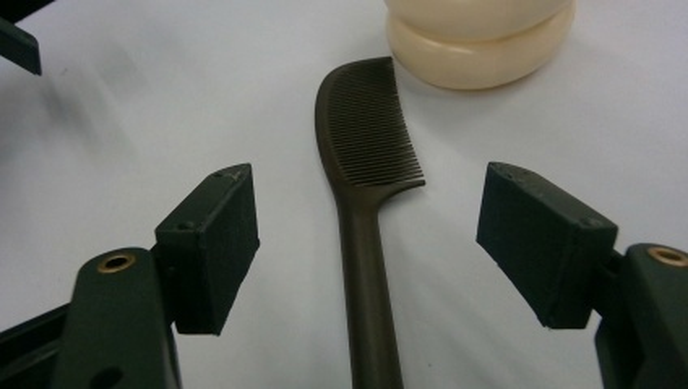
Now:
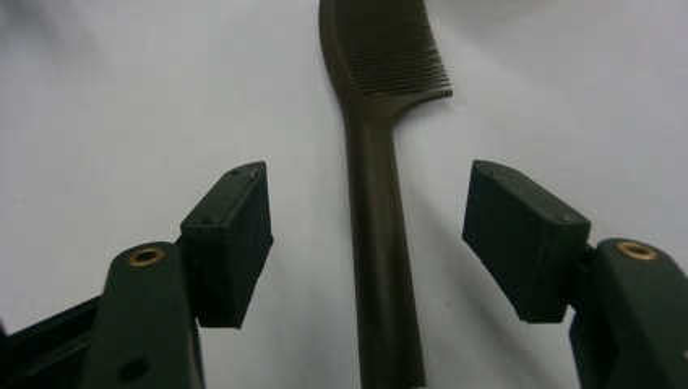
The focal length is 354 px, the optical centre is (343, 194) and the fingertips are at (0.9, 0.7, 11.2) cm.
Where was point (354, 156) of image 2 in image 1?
[346, 238]
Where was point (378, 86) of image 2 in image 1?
[364, 178]
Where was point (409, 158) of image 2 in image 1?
[393, 238]
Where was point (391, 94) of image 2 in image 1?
[375, 185]
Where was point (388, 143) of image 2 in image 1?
[374, 226]
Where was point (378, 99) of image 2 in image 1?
[364, 190]
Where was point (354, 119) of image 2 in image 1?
[345, 205]
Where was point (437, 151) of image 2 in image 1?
[415, 232]
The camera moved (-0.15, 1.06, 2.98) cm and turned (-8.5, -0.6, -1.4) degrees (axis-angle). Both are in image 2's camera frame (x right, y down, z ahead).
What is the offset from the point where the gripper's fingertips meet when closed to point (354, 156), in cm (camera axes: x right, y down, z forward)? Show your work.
Same point in image 1: (346, 238)
Lens distortion: small
Without the rotation = (346, 238) rotated by (8.5, 0.6, 1.4) degrees = (349, 185)
Shift in y = 185 - 156 = 29 px
Pixels from centre = 185 - 194 = -9 px
Depth = (focal length * move down - pixels from centre * move ahead) / shift = (354 * 1.06 - (-9) * 2.98) / 29 = (375.24 - (-26.82)) / 29 = 402.06 / 29 = 13.9 cm
Right of the camera = (x - centre x) * depth / focal length = (354 - 343) * 13.9 / 354 = 0.4 cm
Down from the camera = (y - centre y) * depth / focal length = (156 - 194) * 13.9 / 354 = -1.5 cm
Offset = (right, down, depth) - fingertips = (0.4, -1.5, 13.9) - (0.9, 0.7, 11.2) = (-0.5, -2.2, 2.7) cm
Would closing now pinch that exact spot? no
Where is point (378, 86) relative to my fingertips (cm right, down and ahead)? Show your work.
Same point in image 1: (364, 178)
Lens distortion: small
Without the rotation = (364, 178) rotated by (8.5, 0.6, 1.4) degrees = (369, 125)
Shift in y = 125 - 86 = 39 px
Pixels from centre = 125 - 194 = -69 px
Depth = (focal length * move down - pixels from centre * move ahead) / shift = (354 * 1.06 - (-69) * 2.98) / 39 = (375.24 - (-205.62)) / 39 = 580.86 / 39 = 14.9 cm
Right of the camera = (x - centre x) * depth / focal length = (378 - 343) * 14.9 / 354 = 1.5 cm
Down from the camera = (y - centre y) * depth / focal length = (86 - 194) * 14.9 / 354 = -4.5 cm
Offset = (right, down, depth) - fingertips = (1.5, -4.5, 14.9) - (0.9, 0.7, 11.2) = (0.6, -5.2, 3.7) cm
Would closing now pinch that exact spot? no
